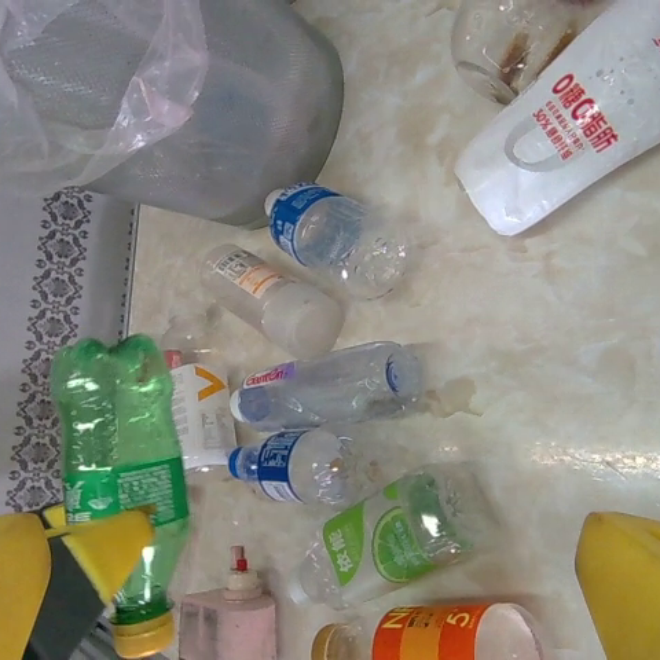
Is it correct to say that the green-labelled bottle located at 121,450 sits farther from the camera than the blue label located at 289,209?
1: yes
2: no
2
Scanning sideways across the image, starting from which edge, left or right, would the green-labelled bottle located at 121,450 turn up later?
1: right
2: left
1
If the photo were rotated 90 degrees clockwise, would the green-labelled bottle located at 121,450 appear below or above the blue label located at 289,209?
1: above
2: below
1
